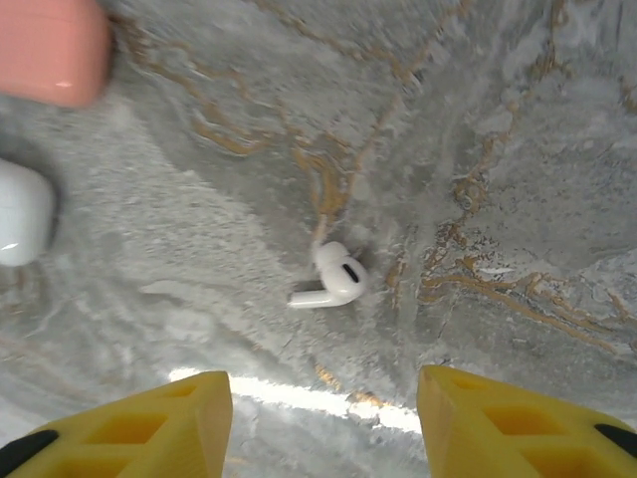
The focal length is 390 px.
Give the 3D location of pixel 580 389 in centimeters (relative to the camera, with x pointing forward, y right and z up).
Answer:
(13.2, 9.0, -5.2)

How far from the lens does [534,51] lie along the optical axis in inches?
4.83

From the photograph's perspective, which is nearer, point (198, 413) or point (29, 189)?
point (198, 413)

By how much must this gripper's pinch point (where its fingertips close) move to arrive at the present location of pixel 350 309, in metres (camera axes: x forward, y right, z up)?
(0.055, 0.011, 0.009)

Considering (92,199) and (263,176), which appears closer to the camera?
(263,176)

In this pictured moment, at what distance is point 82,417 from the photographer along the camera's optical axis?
0.227ft

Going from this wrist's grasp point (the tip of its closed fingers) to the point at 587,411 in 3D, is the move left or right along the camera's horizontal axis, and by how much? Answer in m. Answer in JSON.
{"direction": "right", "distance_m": 0.046}

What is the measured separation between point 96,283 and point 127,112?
0.255 feet

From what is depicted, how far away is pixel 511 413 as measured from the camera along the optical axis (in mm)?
71

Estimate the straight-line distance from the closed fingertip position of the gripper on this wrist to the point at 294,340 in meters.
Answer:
0.063

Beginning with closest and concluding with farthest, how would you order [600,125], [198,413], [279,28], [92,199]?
[198,413] → [600,125] → [279,28] → [92,199]

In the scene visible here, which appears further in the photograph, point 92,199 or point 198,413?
point 92,199

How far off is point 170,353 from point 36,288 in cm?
7.6

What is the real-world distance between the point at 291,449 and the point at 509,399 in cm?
11.8

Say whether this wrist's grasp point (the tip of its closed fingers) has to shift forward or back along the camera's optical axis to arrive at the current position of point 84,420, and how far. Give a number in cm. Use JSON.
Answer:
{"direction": "back", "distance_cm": 2.6}

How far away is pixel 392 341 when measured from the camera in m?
0.146

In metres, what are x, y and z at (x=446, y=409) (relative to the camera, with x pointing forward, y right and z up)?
(0.075, 0.024, -0.033)

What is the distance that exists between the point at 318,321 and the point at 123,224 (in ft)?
0.310

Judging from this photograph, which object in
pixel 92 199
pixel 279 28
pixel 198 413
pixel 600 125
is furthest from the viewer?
pixel 92 199

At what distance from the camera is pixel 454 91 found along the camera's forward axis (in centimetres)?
13.0

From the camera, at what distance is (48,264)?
0.594 ft

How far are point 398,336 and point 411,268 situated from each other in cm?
2.6

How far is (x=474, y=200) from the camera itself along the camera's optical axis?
13.3 centimetres

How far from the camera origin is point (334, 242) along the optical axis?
143mm

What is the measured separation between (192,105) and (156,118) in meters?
0.017

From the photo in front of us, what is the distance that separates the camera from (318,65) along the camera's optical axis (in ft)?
0.458

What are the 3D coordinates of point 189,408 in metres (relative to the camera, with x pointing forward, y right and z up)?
(0.071, -0.024, -0.031)
